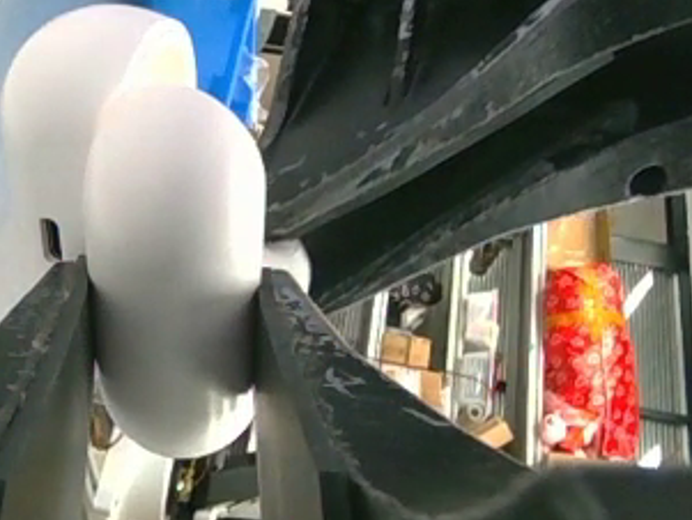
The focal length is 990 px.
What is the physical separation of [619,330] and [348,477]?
4.42 metres

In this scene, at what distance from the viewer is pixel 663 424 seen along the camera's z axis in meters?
4.55

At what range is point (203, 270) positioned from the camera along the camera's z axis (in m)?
0.12

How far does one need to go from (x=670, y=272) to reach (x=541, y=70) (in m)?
4.94

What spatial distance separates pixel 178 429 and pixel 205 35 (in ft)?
2.45

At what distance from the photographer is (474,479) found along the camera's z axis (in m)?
0.08

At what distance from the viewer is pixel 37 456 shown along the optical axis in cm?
8.2

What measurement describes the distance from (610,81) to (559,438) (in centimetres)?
405.6

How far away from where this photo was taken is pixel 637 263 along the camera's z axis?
4.89 m

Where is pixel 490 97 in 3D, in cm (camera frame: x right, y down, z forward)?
(2.5, -2.9, 17.7)

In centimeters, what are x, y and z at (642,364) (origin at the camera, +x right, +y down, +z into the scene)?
(127.0, 44.1, 466.8)

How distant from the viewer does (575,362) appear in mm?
4256

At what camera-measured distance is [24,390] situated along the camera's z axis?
9.1 centimetres

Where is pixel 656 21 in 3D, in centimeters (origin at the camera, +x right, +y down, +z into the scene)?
(5.5, -4.3, 18.6)

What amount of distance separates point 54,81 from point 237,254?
0.03 meters

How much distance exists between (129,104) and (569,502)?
0.306 ft

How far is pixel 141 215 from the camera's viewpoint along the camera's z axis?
0.387ft

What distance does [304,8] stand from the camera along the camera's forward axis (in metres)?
0.20
